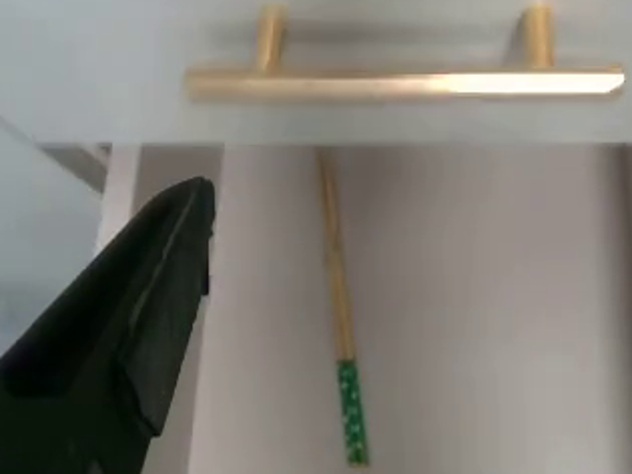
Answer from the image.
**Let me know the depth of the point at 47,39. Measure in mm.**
Approximately 234 millimeters.

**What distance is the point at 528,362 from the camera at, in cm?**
Approximately 48.4 centimeters.

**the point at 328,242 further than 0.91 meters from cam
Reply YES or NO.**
NO.

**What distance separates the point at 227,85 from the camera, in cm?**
Approximately 23.0 centimeters.

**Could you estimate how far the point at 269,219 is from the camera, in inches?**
Approximately 21.5 inches.

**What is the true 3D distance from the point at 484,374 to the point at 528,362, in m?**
Approximately 0.035 meters.

